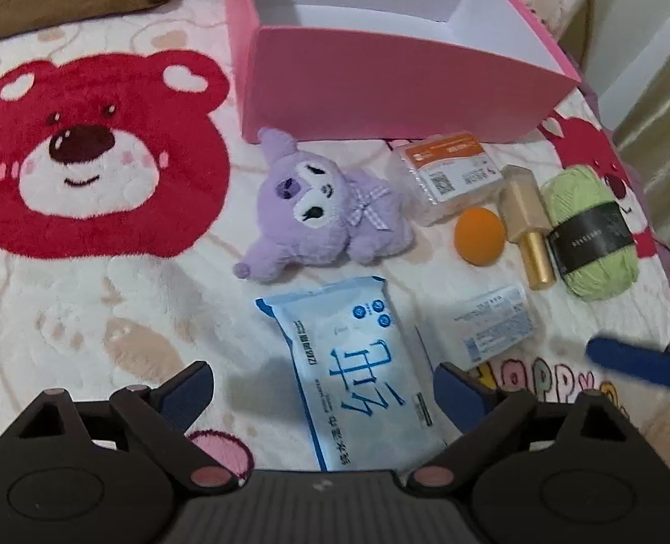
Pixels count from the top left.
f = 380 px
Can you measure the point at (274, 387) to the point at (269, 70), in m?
~0.188m
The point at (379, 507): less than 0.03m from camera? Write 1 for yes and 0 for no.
0
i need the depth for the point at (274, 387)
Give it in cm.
The depth is 21.0cm.
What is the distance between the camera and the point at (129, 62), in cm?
Looks like 28.2cm.
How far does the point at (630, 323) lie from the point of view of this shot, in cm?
I'd estimate 31.8cm.
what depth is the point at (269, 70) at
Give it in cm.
Depth: 20.3cm.
